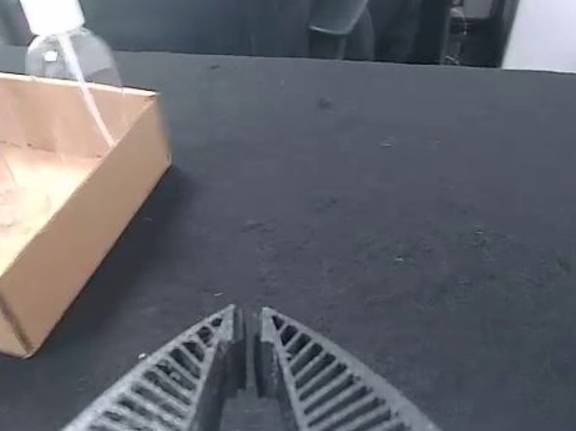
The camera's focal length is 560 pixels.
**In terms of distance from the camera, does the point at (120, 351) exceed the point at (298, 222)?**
no

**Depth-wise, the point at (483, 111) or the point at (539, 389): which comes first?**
The point at (539, 389) is nearer the lens.

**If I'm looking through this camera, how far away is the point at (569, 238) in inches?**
11.1 inches, roughly.

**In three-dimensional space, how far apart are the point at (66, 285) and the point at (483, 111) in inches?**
I'd say 10.5 inches.

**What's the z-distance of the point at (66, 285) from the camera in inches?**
Around 10.6 inches.

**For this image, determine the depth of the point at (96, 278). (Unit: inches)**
11.3 inches, roughly.

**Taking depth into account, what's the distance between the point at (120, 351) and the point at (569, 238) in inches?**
Roughly 8.7 inches.

